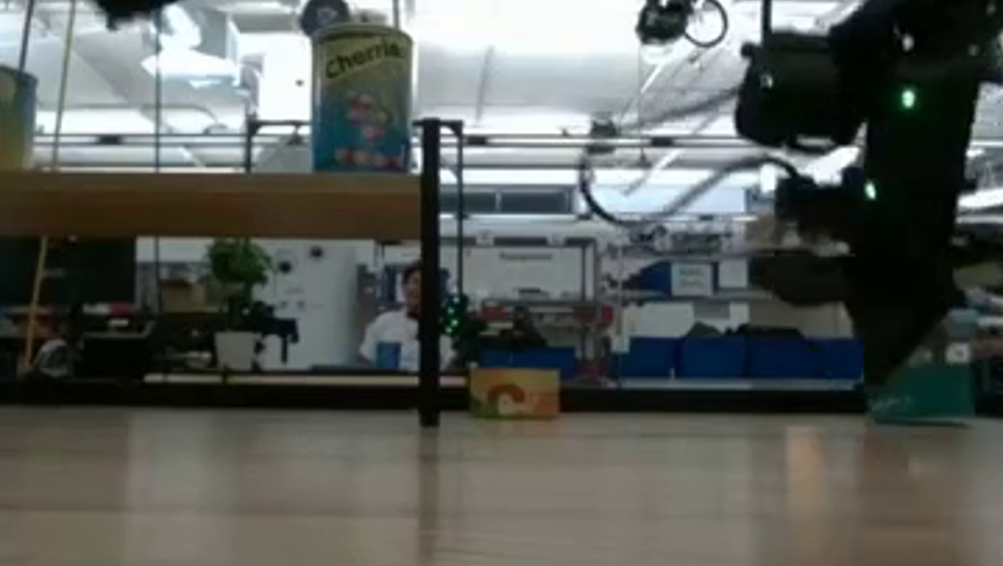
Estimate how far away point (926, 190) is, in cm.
52.5
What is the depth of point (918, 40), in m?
0.573
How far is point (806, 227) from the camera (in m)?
0.618
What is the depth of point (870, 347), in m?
0.586
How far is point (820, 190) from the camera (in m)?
0.593
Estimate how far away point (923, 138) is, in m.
0.519
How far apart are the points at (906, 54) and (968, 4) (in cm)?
7.2
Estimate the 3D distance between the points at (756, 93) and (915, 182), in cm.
10.9
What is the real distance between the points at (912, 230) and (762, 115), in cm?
11.3
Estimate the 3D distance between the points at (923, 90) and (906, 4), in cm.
5.0
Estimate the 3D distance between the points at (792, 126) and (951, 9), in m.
0.106
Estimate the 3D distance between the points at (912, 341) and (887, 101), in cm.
15.6
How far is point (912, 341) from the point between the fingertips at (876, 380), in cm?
4.2
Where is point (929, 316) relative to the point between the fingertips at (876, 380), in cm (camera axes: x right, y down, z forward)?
1.1, -4.5, -4.3
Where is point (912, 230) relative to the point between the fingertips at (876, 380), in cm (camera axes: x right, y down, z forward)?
-1.2, -9.7, -6.7
